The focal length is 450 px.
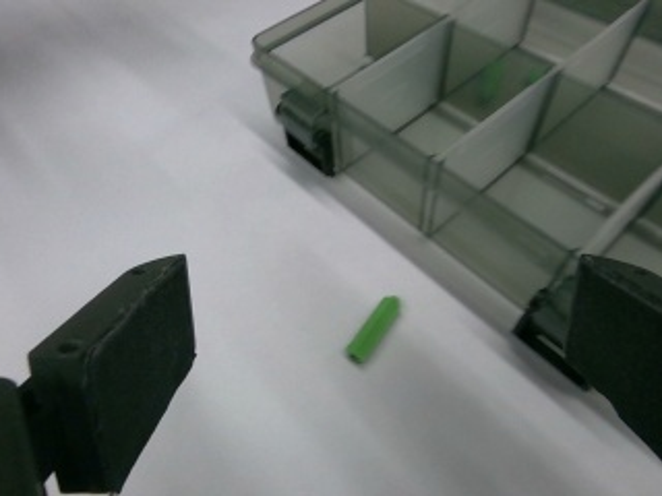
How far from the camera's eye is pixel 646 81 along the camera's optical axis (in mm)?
197

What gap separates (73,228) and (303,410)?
0.125 meters

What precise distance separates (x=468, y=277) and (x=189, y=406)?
10.2cm

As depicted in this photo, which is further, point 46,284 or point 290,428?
point 46,284

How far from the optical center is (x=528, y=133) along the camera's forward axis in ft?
0.570

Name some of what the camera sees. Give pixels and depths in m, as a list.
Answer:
- green peg (373,331): 0.146 m
- box (522,133): 0.169 m

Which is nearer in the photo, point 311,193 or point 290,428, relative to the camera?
point 290,428

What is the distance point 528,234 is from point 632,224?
0.073 m

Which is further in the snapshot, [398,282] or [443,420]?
[398,282]

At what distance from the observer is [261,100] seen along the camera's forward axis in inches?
8.78

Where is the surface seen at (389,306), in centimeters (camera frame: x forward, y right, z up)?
(15.0, 2.0, -2.0)

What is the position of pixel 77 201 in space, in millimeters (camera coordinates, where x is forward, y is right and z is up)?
(196, -110, 20)

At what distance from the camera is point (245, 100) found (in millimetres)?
224

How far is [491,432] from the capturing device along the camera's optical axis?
0.129 m

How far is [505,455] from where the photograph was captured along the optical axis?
125 millimetres

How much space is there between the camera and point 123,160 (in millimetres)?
208

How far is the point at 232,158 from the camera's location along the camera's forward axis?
0.202 m

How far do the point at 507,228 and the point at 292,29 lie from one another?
12.4cm
